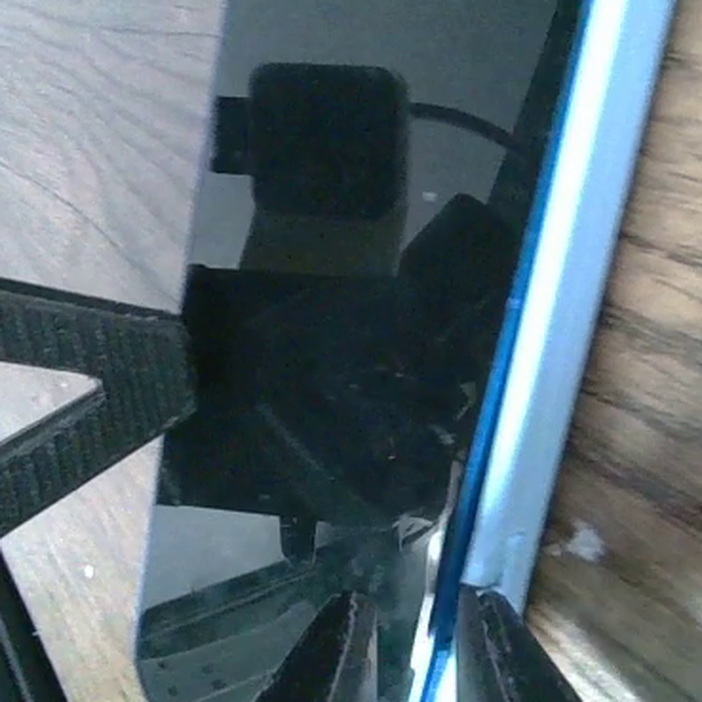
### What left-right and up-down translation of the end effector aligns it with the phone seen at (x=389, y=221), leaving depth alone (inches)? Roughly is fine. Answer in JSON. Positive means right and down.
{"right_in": 0, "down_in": -2}

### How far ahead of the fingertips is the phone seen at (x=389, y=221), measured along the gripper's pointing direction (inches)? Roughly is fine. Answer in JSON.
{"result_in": 1}

